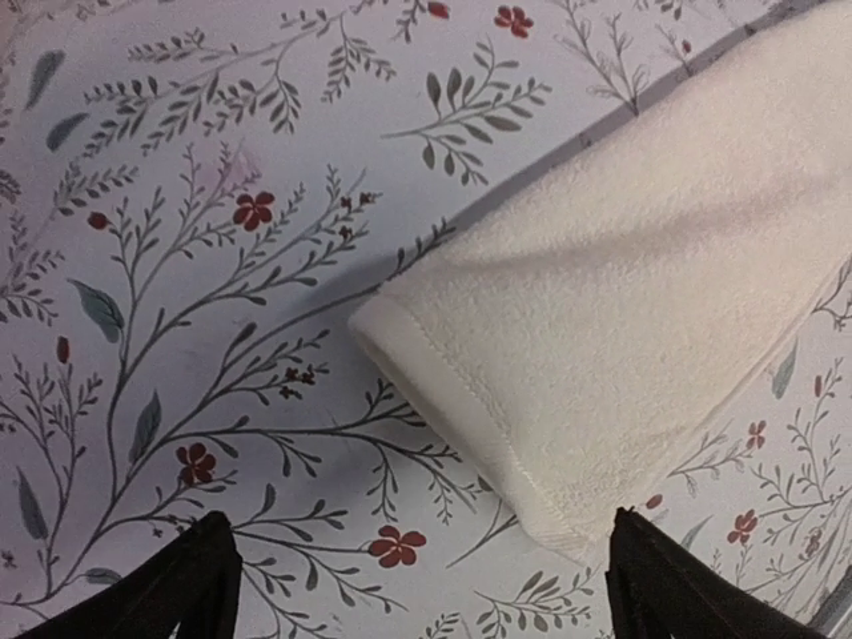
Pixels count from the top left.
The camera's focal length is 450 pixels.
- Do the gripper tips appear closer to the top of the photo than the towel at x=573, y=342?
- No.
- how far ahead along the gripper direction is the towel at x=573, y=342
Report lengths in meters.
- About 0.063 m, forward only.
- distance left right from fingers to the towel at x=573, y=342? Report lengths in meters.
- Estimate: 0.049 m to the right.
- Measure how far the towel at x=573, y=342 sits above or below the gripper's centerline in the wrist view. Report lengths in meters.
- About 0.017 m up.
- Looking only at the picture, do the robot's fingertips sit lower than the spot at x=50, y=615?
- No.
